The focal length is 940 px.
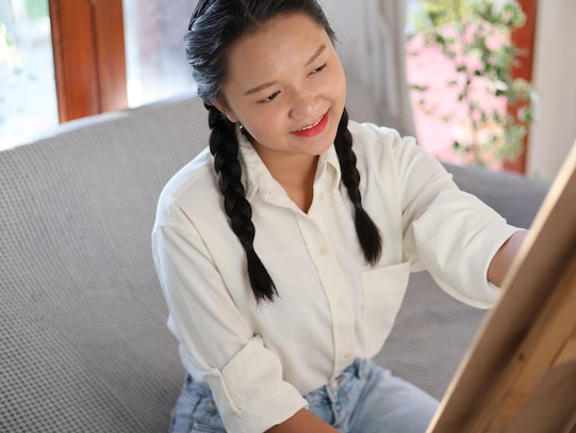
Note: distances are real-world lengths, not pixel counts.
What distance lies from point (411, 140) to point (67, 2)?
110 centimetres

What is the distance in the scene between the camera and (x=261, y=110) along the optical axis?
4.50 feet

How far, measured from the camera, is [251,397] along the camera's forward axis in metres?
1.40

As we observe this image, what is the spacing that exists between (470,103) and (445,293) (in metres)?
0.97

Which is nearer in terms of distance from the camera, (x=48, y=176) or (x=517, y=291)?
(x=517, y=291)

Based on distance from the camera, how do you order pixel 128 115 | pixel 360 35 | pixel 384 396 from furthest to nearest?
1. pixel 360 35
2. pixel 128 115
3. pixel 384 396

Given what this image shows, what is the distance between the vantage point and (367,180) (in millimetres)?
1561

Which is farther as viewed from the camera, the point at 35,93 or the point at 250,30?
the point at 35,93

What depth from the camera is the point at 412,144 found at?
1.58 metres

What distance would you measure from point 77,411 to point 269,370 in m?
0.54

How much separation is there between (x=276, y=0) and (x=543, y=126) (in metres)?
2.49

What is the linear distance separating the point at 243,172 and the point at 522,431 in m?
0.62

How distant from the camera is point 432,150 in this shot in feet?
12.4

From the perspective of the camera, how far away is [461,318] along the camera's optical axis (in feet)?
7.69

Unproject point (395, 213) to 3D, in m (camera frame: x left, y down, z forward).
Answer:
(-0.18, 0.00, 1.56)

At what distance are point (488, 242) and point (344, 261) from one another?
0.28 metres

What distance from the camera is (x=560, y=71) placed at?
3505mm

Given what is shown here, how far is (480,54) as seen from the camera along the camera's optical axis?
3.14 m

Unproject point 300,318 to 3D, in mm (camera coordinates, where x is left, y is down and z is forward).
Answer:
(-21, 163, 1511)

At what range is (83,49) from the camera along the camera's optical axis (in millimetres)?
2368

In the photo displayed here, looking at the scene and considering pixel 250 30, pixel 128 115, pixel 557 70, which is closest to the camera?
pixel 250 30

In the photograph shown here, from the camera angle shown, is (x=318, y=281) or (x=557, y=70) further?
(x=557, y=70)

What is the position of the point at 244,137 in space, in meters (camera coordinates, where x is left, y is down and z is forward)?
(0.07, -0.13, 1.51)
